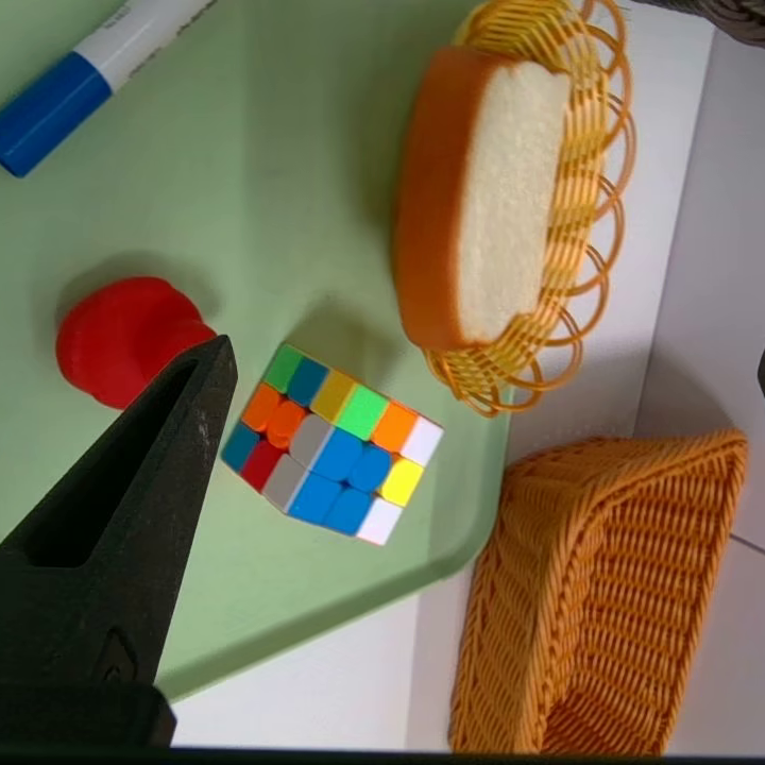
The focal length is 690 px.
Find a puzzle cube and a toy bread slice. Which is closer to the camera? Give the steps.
Puzzle cube: at (329, 446), depth: about 25.2 cm
Toy bread slice: at (483, 202), depth: about 22.0 cm
Depths: 22.0 < 25.2
Closer to the camera: toy bread slice
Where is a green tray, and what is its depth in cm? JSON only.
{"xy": [260, 128], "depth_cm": 25.4}
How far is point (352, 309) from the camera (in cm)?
30.9
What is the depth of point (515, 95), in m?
0.22
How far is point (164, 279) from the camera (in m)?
0.23
